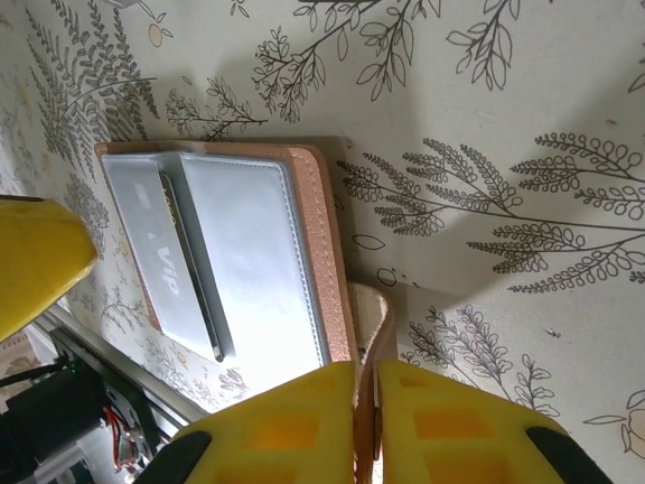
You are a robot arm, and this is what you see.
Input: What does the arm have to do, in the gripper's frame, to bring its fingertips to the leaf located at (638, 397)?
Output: 57 millimetres right / 1 millimetre down / 4 millimetres back.
